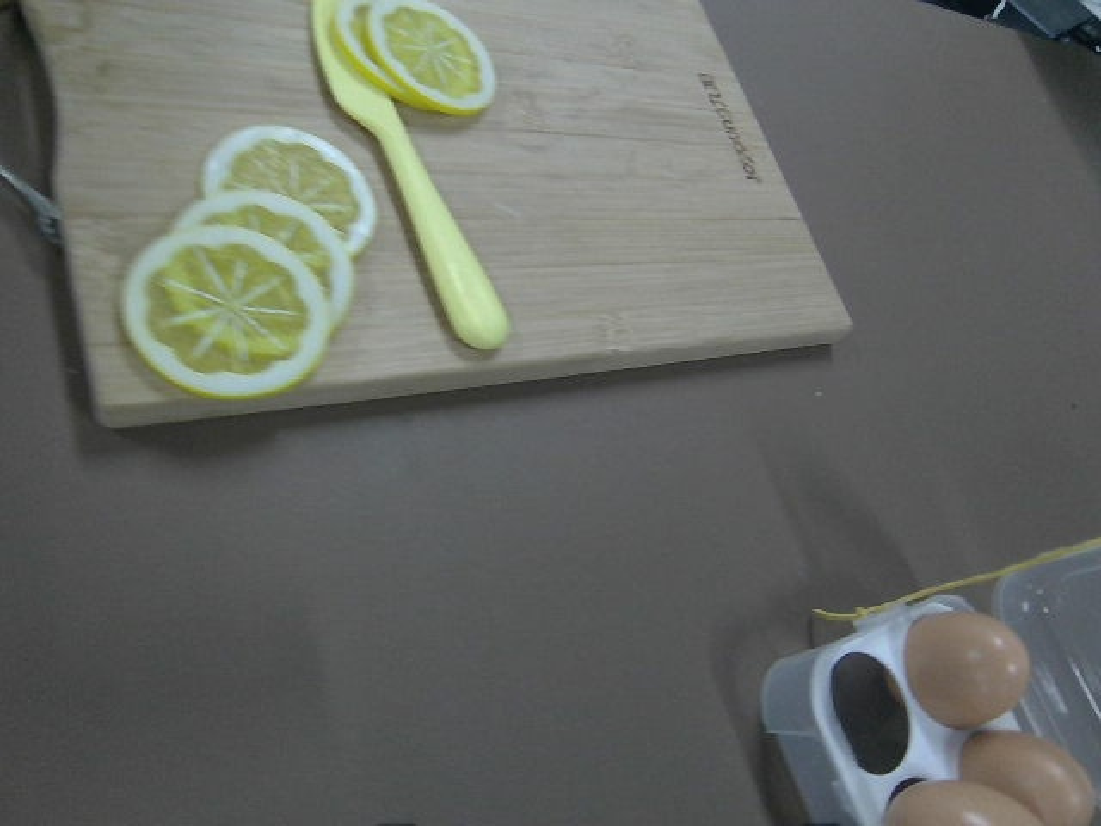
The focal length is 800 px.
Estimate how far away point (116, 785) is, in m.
0.21
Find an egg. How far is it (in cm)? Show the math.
Position in the image: (969, 666)
Endpoints: (966, 611), (966, 727)
Size in the image = 727 - 611 = 116 px
Physical size ≈ 4.1 cm
Depth = focal length × physical size / size in the image = 800 × 4.1 / 116 = 28.3 cm
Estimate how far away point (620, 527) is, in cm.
30.8
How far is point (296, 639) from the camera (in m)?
0.24
